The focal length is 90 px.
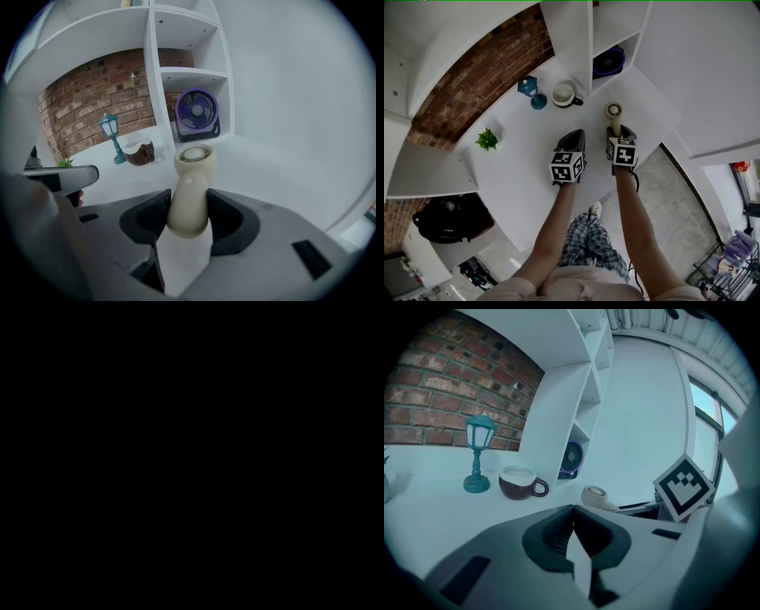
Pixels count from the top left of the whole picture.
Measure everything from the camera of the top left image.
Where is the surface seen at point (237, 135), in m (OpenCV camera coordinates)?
(0.226, -0.056, 0.382)

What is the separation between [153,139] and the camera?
1.475ft

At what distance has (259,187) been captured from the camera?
14.6 centimetres

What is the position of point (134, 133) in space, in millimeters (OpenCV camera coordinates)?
(-279, -71, 412)

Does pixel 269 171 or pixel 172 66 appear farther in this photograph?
pixel 172 66

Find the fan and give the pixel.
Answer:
(190, 177)

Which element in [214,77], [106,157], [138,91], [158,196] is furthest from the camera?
[138,91]

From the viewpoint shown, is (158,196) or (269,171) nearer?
(158,196)

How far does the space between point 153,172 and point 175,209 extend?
0.177 metres

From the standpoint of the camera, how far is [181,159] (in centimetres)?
13.6

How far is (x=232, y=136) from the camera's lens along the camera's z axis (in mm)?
382

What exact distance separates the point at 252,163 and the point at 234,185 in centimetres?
9.9

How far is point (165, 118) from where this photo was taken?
0.236 m

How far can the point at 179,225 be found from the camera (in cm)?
6.6

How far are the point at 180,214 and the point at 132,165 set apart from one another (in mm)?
274

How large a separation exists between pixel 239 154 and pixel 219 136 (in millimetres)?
127

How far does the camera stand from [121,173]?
0.244 m

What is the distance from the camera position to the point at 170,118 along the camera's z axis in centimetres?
54.9
